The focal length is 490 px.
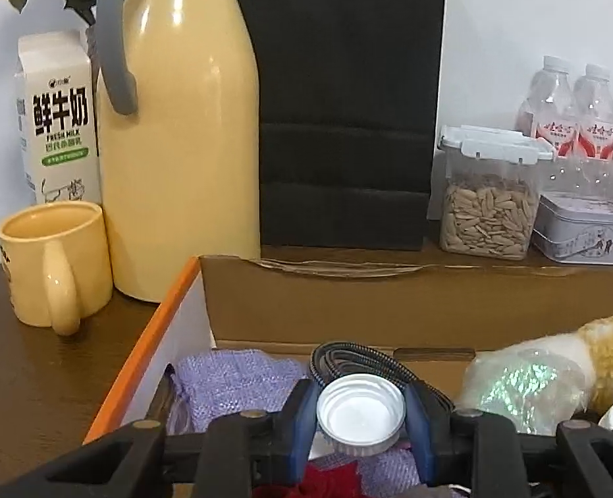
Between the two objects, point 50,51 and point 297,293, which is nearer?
point 297,293

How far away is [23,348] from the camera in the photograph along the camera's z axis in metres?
0.33

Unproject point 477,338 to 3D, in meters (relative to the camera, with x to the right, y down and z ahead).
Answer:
(0.119, 0.063, 0.327)

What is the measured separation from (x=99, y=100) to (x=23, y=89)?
0.420 feet

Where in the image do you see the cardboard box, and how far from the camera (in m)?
(419, 306), 0.319 m

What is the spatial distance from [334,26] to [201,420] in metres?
0.39

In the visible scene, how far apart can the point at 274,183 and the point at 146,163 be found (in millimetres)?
175

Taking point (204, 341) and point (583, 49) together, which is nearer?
point (204, 341)

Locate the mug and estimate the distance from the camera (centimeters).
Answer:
[53, 263], 31.7 centimeters

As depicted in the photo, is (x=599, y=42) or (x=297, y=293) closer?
(x=297, y=293)

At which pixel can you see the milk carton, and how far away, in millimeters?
(56, 115), 430 millimeters

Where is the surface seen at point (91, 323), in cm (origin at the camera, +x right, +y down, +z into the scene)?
(-17.5, 5.7, 36.9)

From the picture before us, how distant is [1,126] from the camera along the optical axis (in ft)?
2.00

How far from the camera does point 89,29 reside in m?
0.46

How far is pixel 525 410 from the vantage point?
0.18 meters

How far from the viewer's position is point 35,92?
0.41 meters

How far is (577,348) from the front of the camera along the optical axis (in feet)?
0.82

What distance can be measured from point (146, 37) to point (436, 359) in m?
0.31

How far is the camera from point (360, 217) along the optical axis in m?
0.51

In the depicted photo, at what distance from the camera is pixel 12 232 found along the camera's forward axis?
37.0 centimetres
